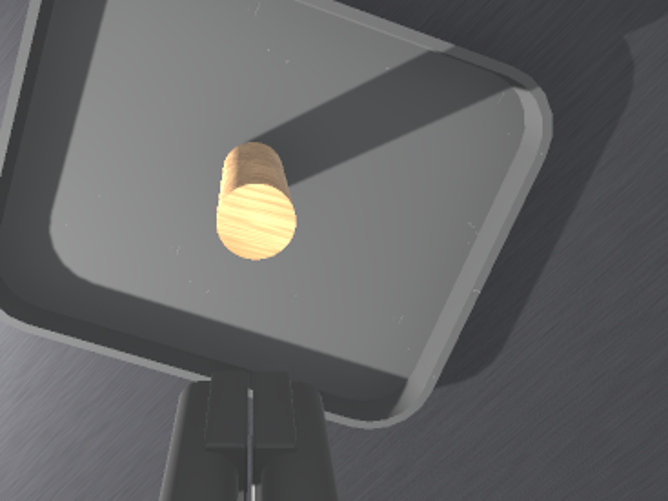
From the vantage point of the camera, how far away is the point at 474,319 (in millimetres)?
391

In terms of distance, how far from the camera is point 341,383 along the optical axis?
0.391 metres

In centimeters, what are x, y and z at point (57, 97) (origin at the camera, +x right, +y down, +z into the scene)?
(-14.6, -8.1, 30.7)

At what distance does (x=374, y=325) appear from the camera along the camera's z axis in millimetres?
380

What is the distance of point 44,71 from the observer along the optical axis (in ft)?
0.989

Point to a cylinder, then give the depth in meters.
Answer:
(255, 203), 0.250 meters

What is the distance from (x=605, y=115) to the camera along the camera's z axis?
0.357 m

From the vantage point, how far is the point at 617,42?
0.343m

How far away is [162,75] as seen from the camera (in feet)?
1.021

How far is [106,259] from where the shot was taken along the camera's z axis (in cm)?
34.2

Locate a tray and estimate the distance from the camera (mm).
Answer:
(159, 139), 323 mm
